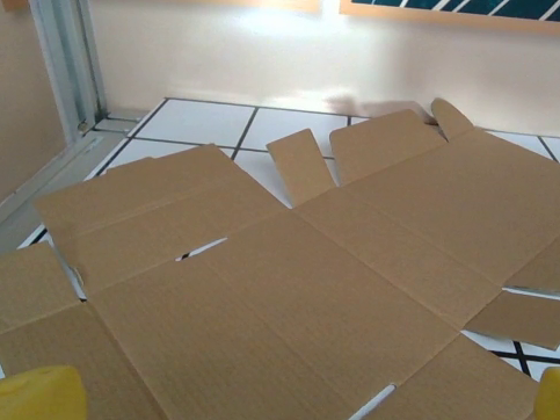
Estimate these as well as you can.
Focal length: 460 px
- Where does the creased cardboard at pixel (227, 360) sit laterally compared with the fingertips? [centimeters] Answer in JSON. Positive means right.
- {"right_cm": -3.9}
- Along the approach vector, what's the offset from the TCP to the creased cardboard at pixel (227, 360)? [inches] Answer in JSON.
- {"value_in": 4.2}
